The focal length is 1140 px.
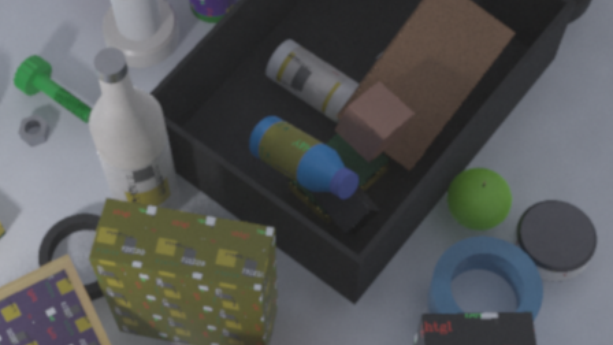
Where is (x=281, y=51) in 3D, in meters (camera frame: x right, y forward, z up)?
(-0.030, 1.345, 0.143)

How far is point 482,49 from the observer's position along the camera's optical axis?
4.156ft

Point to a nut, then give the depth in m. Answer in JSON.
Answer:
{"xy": [30, 123], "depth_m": 1.351}

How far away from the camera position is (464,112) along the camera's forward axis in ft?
4.490

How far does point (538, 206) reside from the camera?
1281mm

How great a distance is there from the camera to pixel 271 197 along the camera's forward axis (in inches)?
46.80

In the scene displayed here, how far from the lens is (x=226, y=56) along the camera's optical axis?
134.6 centimetres

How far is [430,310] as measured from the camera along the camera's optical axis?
4.114ft

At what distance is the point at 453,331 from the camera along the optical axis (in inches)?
41.92

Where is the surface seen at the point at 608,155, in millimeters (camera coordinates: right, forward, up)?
(344, 1349, 20)

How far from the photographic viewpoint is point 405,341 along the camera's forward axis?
1.248m
